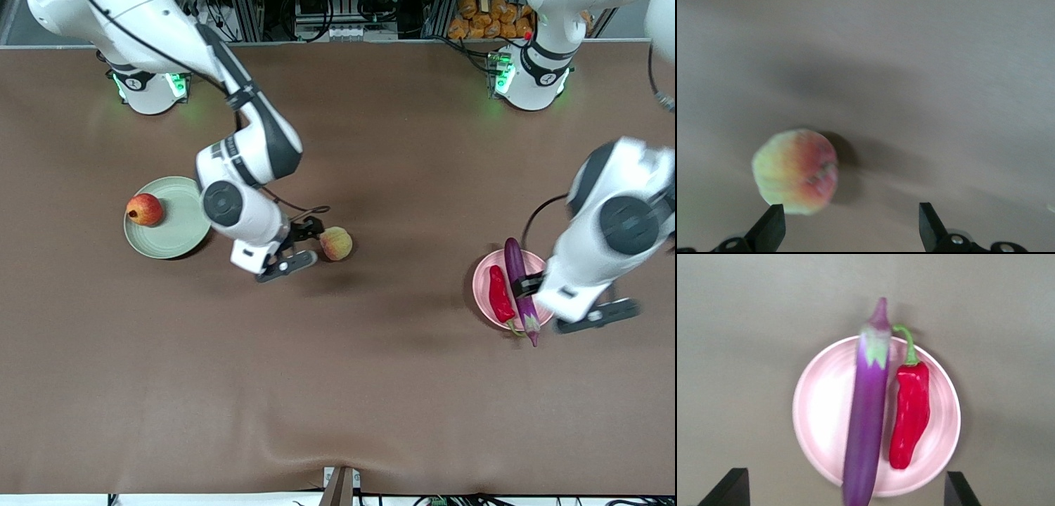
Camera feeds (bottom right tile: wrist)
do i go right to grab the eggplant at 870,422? Yes
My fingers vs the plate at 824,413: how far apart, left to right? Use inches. left by 1.8
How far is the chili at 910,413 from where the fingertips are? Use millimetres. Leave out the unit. 212
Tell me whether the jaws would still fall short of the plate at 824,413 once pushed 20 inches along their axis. No
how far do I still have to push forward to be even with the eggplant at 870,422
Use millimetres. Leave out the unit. 196
